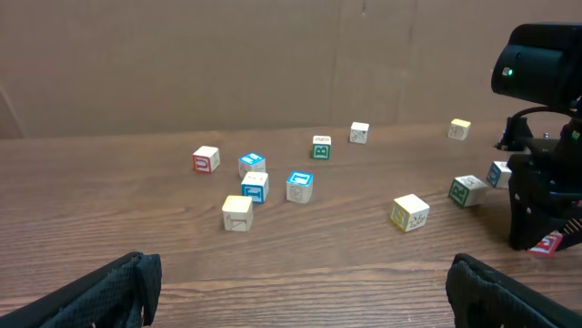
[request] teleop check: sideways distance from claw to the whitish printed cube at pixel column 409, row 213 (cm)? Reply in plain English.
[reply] Relative to the jaws, the side-to-side position of the whitish printed cube at pixel column 409, row 213 is 13.6 cm to the right.
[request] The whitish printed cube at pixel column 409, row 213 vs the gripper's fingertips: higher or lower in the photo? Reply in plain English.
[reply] In the photo, the whitish printed cube at pixel column 409, row 213 appears higher than the gripper's fingertips.
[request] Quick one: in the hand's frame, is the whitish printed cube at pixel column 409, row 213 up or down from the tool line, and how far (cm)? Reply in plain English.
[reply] In the end effector's frame, the vertical correction needed to align with the whitish printed cube at pixel column 409, row 213 is 12.7 cm down.
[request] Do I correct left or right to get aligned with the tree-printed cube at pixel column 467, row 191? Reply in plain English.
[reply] Aligning the TCP with the tree-printed cube at pixel column 467, row 191 requires a shift to the right.
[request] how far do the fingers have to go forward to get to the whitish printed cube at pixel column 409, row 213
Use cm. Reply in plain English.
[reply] Moving straight along its axis, the tool tip reaches the level of the whitish printed cube at pixel column 409, row 213 after 20.9 cm.
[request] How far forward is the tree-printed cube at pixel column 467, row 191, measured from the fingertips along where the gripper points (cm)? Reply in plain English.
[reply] The gripper's remaining advance to be level with the tree-printed cube at pixel column 467, row 191 is 26.0 cm.
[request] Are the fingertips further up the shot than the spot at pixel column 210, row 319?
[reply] Yes.
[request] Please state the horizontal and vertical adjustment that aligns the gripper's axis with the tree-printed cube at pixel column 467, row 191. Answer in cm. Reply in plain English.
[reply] The sideways and vertical offset from the gripper's axis to the tree-printed cube at pixel column 467, row 191 is 23.1 cm to the right and 12.9 cm down.
